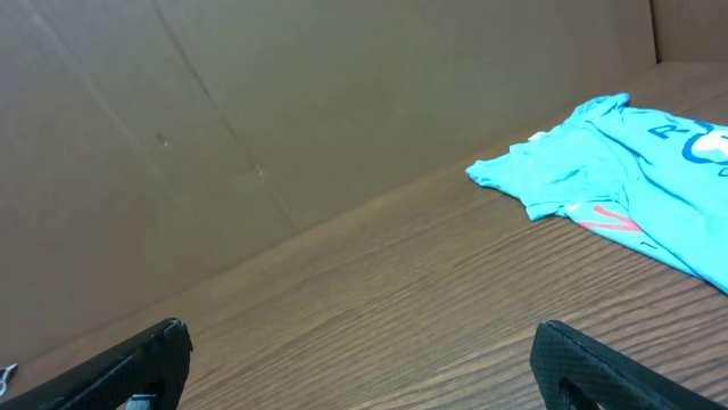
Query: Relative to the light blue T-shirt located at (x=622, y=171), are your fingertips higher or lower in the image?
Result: Lower
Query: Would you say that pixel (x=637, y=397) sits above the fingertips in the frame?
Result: No
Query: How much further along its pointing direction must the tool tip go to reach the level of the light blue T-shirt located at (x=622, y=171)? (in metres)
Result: 0.309 metres
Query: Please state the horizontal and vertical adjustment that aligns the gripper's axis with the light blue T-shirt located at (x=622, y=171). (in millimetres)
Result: Right 284 millimetres, down 63 millimetres
